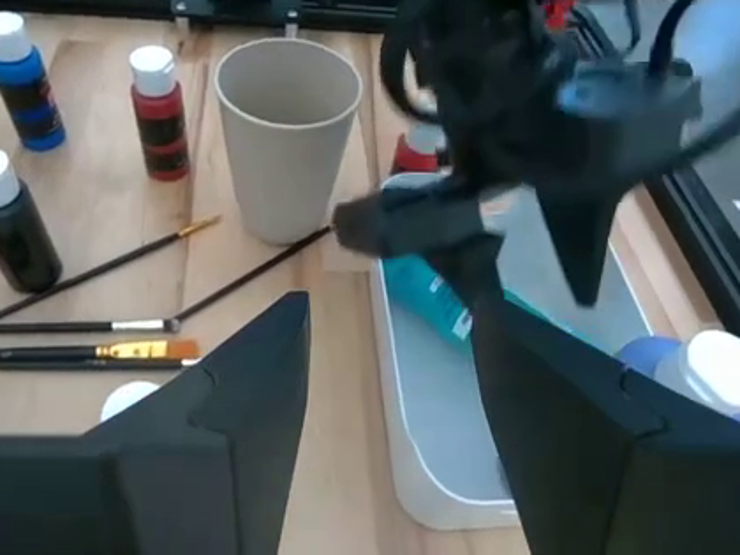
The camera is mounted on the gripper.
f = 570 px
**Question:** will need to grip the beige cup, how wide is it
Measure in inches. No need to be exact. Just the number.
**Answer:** 3

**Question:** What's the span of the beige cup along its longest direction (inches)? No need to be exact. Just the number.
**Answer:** 5

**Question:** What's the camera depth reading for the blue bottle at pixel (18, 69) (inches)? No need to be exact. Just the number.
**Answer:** 15

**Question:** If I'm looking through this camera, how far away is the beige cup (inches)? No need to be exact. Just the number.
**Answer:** 15

